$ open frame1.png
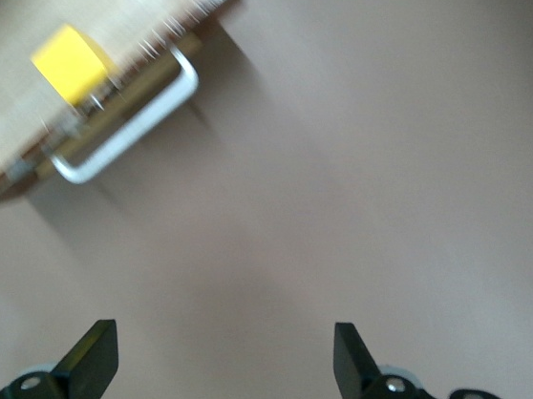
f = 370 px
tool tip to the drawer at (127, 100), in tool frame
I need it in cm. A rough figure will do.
left 11 cm, up 13 cm, forward 21 cm
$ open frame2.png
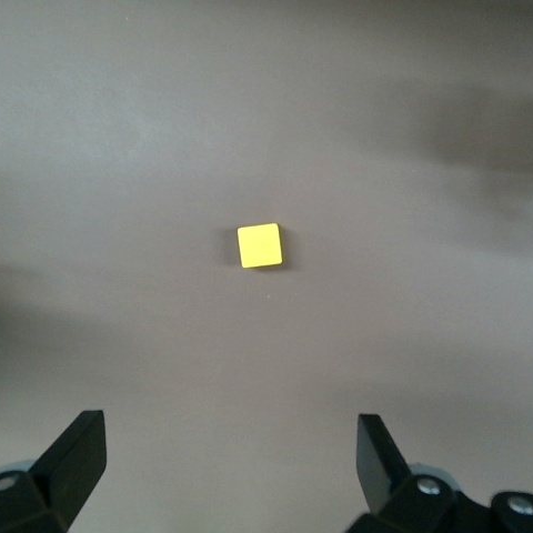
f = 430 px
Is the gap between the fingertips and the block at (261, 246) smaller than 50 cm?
yes
